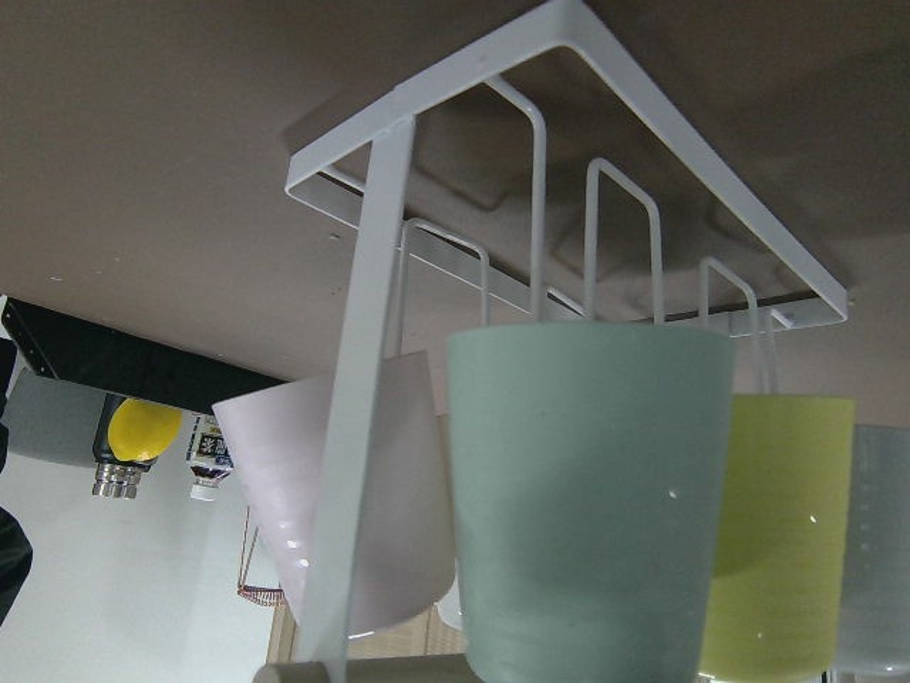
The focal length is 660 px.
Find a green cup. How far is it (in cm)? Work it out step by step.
Location: (589, 426)
Opposite edges: (454, 502), (720, 502)
Size in the image = 720 − 454 = 266 px
Actual size ≈ 6.2 cm
Depth = focal length × actual size ÷ size in the image = 660 × 6.2 ÷ 266 = 15.4 cm
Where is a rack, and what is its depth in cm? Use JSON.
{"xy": [371, 207], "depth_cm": 19.6}
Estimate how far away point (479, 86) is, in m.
0.200
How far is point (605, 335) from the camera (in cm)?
13.9
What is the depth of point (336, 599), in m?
0.159
